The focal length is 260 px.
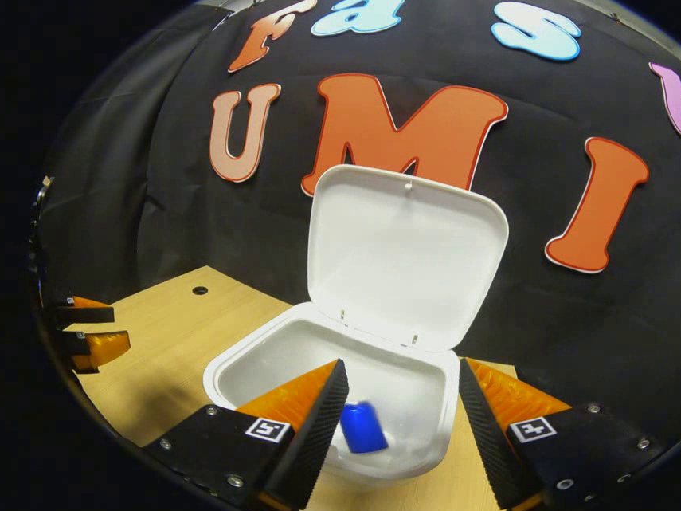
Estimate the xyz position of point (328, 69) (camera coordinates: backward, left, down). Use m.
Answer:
(-0.369, 0.055, -0.404)

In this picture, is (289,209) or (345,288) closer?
(345,288)

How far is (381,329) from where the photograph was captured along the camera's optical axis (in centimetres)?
27.7

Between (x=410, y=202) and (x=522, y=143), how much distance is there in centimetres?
26.8

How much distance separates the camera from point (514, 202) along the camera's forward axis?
331 millimetres

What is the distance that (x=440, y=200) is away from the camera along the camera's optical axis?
19.1 cm

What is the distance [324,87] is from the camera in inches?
15.22

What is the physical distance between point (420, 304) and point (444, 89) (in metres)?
0.37

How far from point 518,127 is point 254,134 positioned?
0.54 metres

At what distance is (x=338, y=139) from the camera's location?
42.5 cm

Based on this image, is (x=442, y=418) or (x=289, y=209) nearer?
(x=442, y=418)

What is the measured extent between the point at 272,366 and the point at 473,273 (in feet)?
0.79

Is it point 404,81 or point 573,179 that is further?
point 404,81

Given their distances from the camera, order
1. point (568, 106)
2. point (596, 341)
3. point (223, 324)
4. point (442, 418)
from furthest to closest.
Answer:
point (223, 324)
point (596, 341)
point (568, 106)
point (442, 418)

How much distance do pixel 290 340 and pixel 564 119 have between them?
1.777 ft

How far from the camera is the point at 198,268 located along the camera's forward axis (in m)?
0.87

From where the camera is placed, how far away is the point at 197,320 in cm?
60.8

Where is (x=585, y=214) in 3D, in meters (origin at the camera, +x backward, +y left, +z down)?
(-0.266, -0.392, -0.081)

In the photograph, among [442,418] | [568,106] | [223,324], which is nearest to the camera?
[442,418]

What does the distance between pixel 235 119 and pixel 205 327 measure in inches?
23.65

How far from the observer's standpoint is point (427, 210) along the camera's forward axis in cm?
20.1

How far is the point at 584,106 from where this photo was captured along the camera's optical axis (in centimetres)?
18.7

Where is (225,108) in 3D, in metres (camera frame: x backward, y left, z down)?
(-0.526, 0.344, -0.433)
